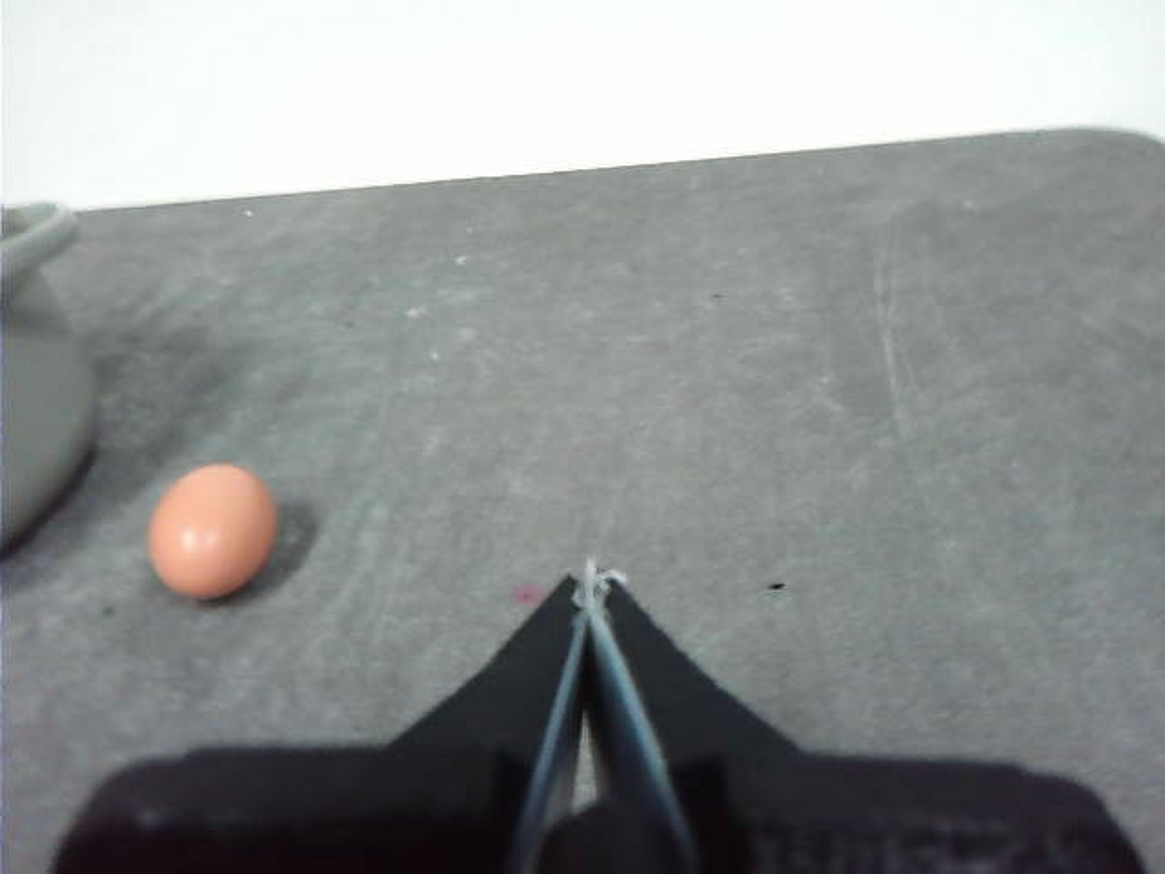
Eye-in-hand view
* **the egg_width:** 43 millimeters
* **Euclidean the egg at (212, 528)–the pot at (33, 383):** 108 millimeters
* **depth of the pot:** 326 millimeters
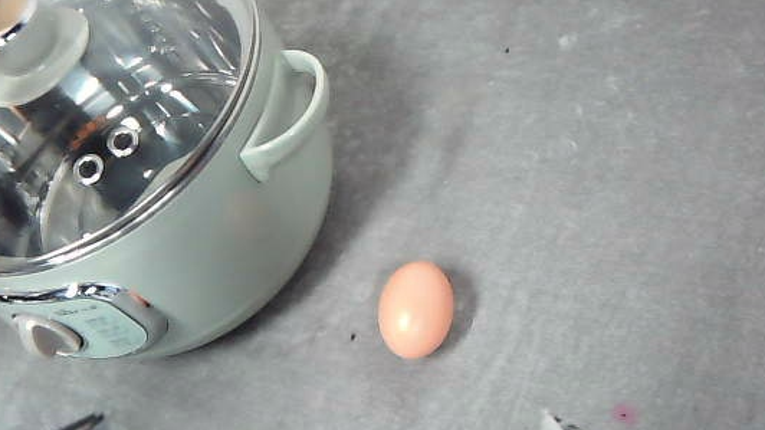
* **Euclidean the pot at (213, 250)–the lid at (84, 122):** 174 millimeters
* **depth of the pot:** 349 millimeters
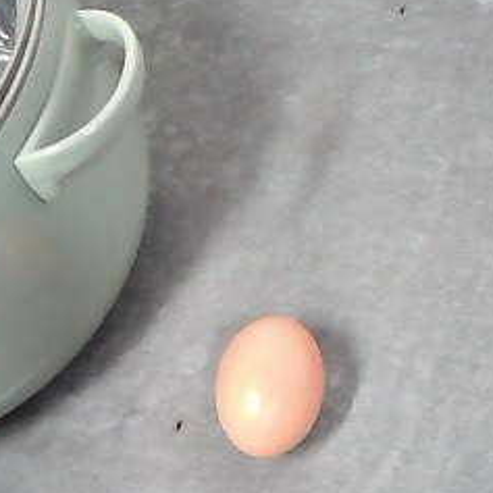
* **depth of the egg:** 354 millimeters
